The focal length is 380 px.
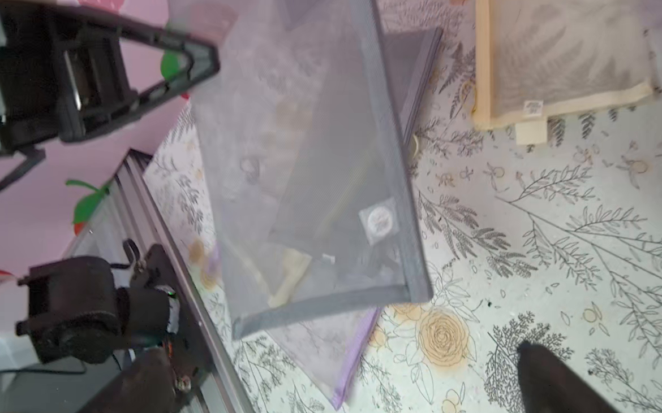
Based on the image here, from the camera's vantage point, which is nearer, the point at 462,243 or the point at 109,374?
the point at 462,243

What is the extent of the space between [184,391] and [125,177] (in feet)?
1.214

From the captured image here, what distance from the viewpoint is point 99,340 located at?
0.404 metres

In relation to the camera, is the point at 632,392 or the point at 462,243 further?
the point at 462,243

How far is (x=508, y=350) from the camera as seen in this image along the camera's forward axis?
0.903ft

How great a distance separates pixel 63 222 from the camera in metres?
0.686

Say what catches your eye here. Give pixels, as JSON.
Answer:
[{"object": "pouch", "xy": [305, 118]}]

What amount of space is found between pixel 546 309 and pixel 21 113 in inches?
12.59

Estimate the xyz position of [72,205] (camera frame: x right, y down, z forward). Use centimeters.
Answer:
(-44.8, -0.6, 67.7)

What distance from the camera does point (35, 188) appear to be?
0.628m

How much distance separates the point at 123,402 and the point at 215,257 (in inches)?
16.02

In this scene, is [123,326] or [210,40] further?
[123,326]

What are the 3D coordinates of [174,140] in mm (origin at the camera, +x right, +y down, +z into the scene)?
(-246, -100, 599)

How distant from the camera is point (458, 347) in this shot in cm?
29.5

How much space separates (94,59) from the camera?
18.6cm

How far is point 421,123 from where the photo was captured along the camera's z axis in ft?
1.144

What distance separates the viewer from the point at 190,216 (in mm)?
527

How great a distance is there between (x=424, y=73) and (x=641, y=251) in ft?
0.708
